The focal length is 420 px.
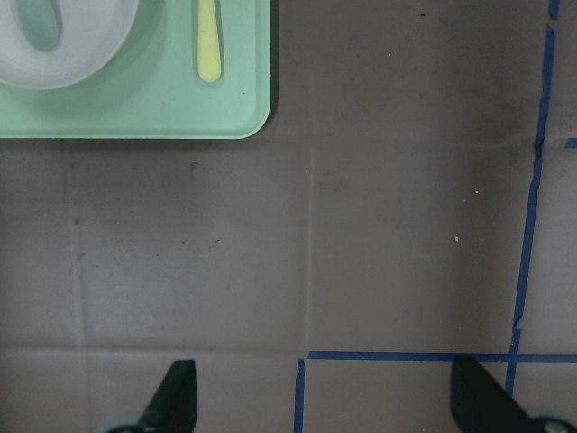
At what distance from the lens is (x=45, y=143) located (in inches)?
16.79

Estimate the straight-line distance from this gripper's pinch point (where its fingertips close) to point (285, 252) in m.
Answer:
0.290

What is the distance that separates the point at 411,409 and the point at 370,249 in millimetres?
199

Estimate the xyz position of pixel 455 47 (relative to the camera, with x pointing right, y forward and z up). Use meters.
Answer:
(0.160, 0.412, 0.165)

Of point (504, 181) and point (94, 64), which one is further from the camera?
point (504, 181)

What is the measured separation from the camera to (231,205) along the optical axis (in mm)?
439

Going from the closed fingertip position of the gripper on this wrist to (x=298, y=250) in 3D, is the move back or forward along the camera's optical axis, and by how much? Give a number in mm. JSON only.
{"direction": "forward", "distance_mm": 288}

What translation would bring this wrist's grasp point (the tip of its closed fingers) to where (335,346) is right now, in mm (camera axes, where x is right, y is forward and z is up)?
(36, 308, -90)

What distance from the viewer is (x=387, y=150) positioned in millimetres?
429

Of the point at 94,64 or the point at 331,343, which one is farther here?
the point at 331,343

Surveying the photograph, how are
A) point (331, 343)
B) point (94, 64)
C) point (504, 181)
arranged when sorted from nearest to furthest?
point (94, 64) < point (504, 181) < point (331, 343)

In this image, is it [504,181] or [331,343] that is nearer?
[504,181]

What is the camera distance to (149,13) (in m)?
0.405

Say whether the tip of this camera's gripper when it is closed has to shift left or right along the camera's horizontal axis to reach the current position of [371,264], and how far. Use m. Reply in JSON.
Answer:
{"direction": "right", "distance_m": 0.073}

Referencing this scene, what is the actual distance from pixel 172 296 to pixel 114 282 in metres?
0.064

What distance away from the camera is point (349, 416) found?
1.587 feet

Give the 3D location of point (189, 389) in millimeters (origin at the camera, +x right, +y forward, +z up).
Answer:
(-34, 136, -57)

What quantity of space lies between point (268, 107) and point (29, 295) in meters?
0.332

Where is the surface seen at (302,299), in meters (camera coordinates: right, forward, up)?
(0.009, 0.458, -0.095)

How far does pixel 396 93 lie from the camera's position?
41.9cm

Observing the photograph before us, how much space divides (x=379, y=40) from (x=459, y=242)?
0.225 m

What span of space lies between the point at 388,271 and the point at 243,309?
0.536 ft

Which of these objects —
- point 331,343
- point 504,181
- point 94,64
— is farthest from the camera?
point 331,343

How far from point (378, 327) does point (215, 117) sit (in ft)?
0.936

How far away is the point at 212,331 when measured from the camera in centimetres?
46.4

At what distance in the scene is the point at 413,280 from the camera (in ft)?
1.492

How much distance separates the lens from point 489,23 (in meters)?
0.408
